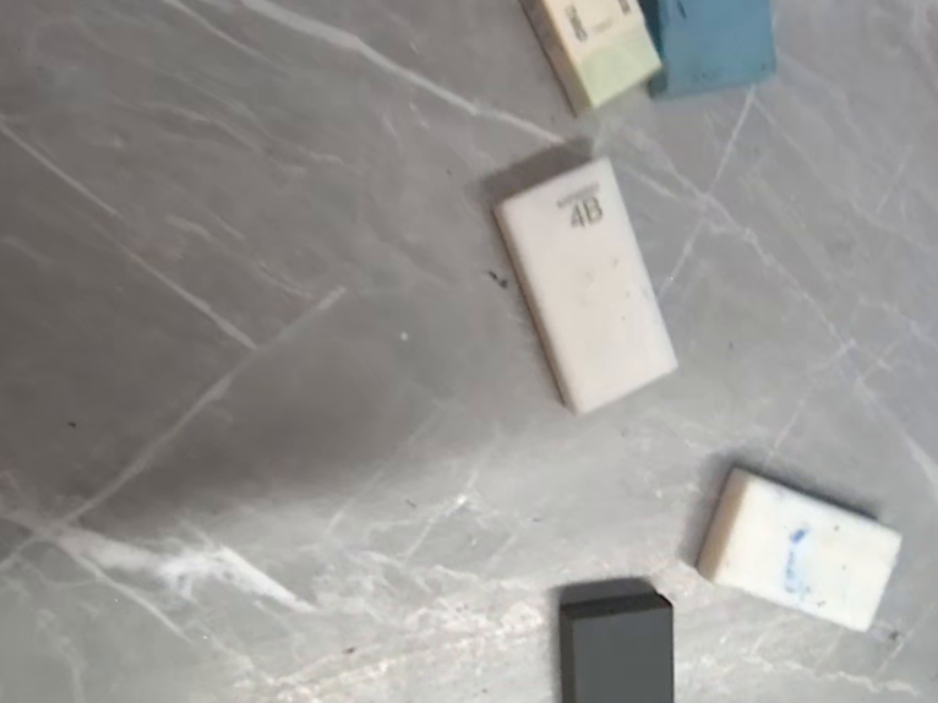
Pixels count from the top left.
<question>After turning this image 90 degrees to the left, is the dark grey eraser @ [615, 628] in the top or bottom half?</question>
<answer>top</answer>
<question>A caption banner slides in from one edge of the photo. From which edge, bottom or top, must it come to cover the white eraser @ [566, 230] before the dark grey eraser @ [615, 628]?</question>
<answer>top</answer>
